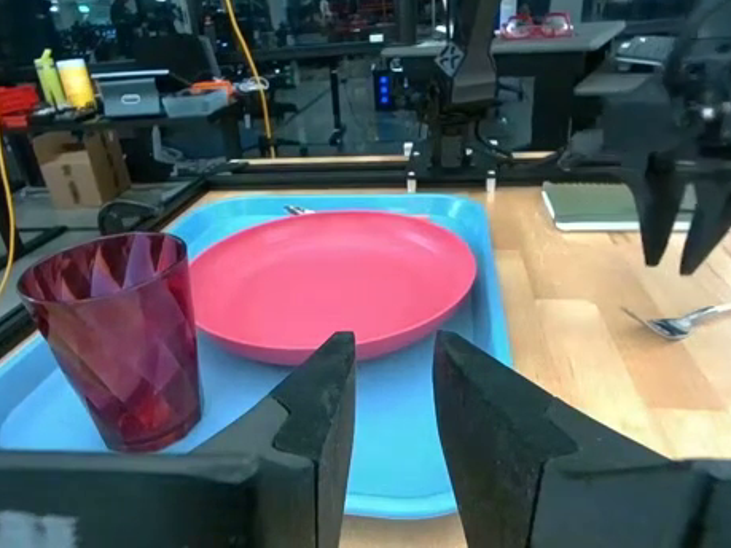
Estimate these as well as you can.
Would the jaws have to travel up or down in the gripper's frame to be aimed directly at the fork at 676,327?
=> Down.
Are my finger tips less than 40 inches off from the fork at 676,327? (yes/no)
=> Yes.
